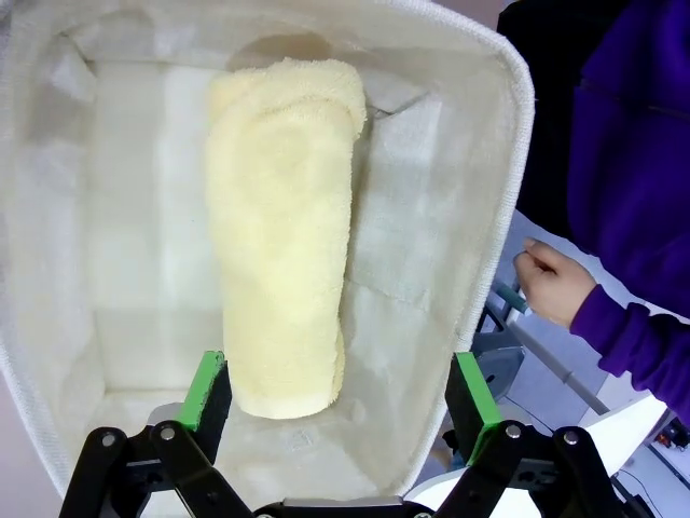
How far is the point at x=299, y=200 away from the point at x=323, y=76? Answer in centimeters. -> 6.0 cm
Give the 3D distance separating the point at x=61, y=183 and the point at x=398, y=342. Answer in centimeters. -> 22.6 cm
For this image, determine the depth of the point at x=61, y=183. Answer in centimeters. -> 17.0 cm
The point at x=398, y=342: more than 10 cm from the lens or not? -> yes
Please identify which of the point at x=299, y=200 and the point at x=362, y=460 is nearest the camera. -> the point at x=299, y=200
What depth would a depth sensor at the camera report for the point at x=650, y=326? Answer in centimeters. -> 36.2 cm
